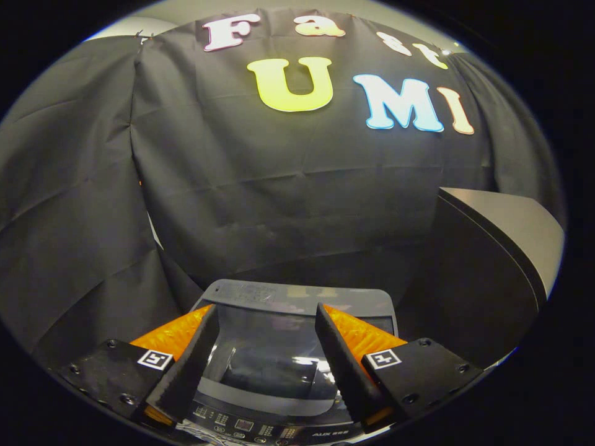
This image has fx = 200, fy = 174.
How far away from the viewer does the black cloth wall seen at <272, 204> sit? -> Around 764 mm.
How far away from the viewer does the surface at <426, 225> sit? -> Around 796 mm.
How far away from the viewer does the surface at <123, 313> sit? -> Around 421 mm.
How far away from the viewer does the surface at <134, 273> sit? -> Around 502 mm.
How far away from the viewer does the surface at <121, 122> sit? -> Around 428 mm.
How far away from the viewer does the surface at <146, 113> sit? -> Around 487 mm.
